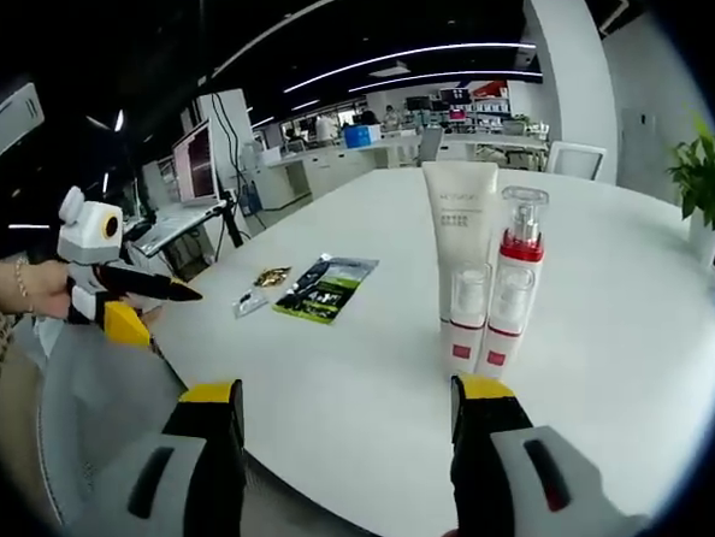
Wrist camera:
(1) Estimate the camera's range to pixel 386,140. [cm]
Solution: 290.0cm
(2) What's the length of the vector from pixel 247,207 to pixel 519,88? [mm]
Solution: 5677mm
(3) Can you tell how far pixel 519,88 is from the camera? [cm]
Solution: 330.8cm
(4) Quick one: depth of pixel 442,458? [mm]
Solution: 154mm
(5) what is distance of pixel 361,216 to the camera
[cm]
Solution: 64.9cm
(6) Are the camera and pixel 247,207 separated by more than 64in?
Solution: yes
